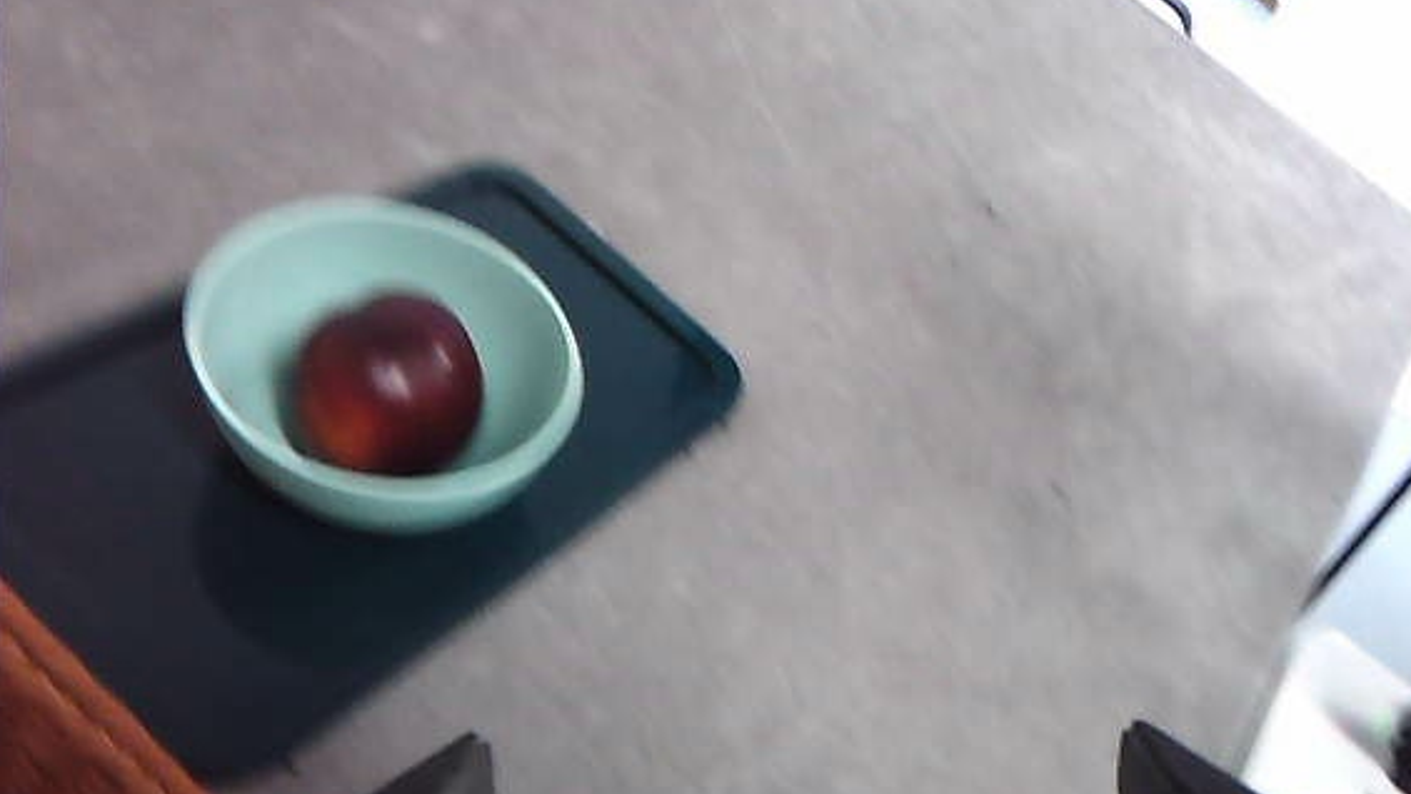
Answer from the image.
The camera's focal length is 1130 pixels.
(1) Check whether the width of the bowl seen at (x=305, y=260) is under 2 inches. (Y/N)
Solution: N
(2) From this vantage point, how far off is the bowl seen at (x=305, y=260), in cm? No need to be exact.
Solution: Roughly 40 centimetres.
